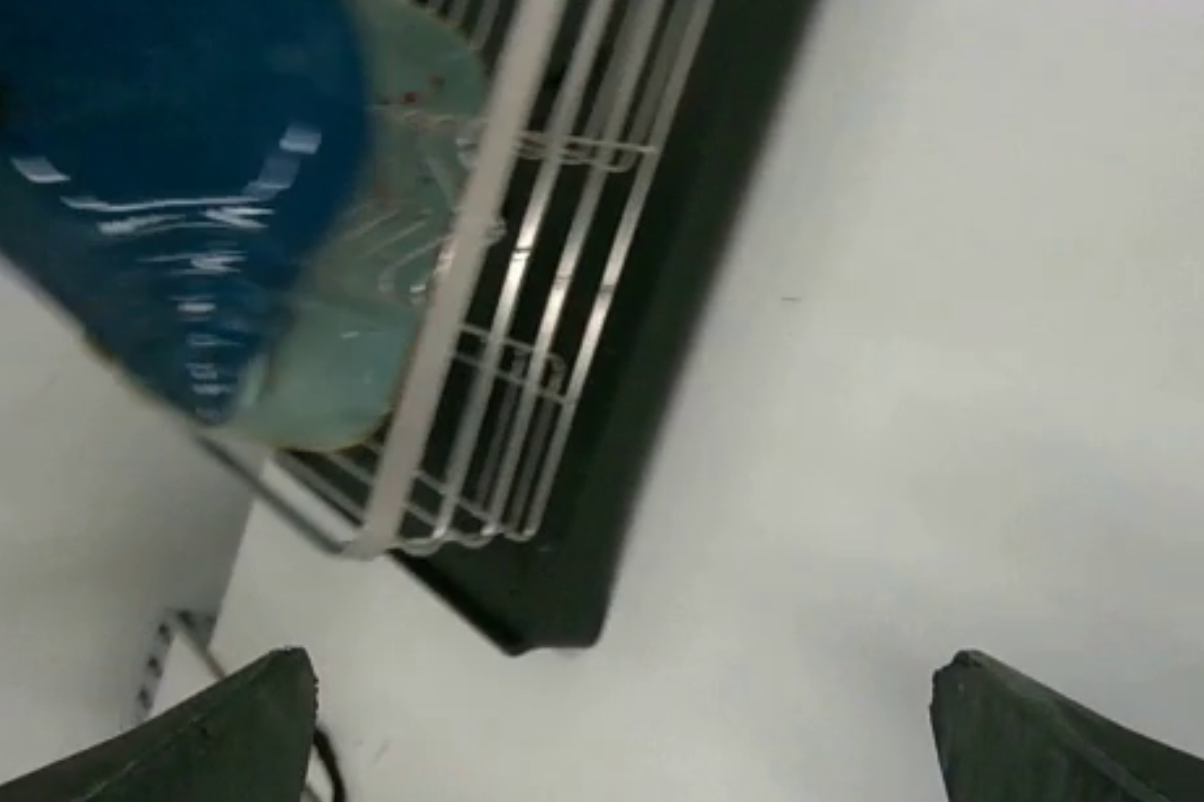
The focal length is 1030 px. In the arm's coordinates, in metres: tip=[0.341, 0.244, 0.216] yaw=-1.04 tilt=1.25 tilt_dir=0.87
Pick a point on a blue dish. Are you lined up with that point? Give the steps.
Blue dish: pixel (168, 168)
Spot straight below the gripper: (1170, 726)
Error right in the picture: about -0.227 m
Error up in the picture: about 0.194 m
Picture right, in the arm's axes = (cos(yaw), sin(yaw)) = (cos(-1.04), sin(-1.04)) = (0.506, -0.862)
Picture up, in the arm's axes = (-sin(yaw), cos(yaw)) = (0.862, 0.506)
Move = error right * picture right + error up * picture up = -0.227 * (0.506, -0.862) + 0.194 * (0.862, 0.506) = (0.052, 0.294) m
New position = tip + move = (0.341, 0.244) + (0.052, 0.294) = (0.393, 0.538) m
Distance to move = sqrt(0.052^2 + 0.294^2) = 0.299 m
Lined up (within 0.02 m)? 0.299 >= 0.02, so no
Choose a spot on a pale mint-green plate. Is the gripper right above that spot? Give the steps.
Pale mint-green plate: pixel (325, 385)
Spot straight below the gripper: (1170, 726)
Error right in the picture: about -0.340 m
Error up in the picture: about 0.181 m
Picture right, in the arm's axes = (cos(yaw), sin(yaw)) = (cos(-1.04), sin(-1.04)) = (0.506, -0.862)
Picture up, in the arm's axes = (-sin(yaw), cos(yaw)) = (0.862, 0.506)
Move = error right * picture right + error up * picture up = -0.340 * (0.506, -0.862) + 0.181 * (0.862, 0.506) = (-0.016, 0.385) m
New position = tip + move = (0.341, 0.244) + (-0.016, 0.385) = (0.325, 0.629) m
Distance to move = sqrt((-0.016)^2 + 0.385^2) = 0.385 m
Lined up (within 0.02 m)? 0.385 >= 0.02, so no
